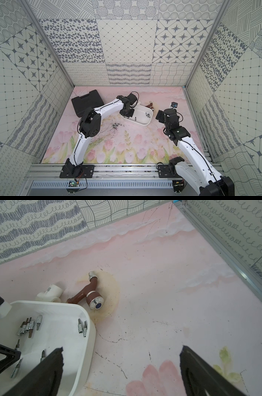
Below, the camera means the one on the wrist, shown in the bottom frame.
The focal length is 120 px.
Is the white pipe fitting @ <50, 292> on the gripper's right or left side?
left

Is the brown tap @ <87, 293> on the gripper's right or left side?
left

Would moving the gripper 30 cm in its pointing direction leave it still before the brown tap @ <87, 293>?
No

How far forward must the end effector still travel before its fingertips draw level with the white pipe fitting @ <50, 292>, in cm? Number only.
21.9

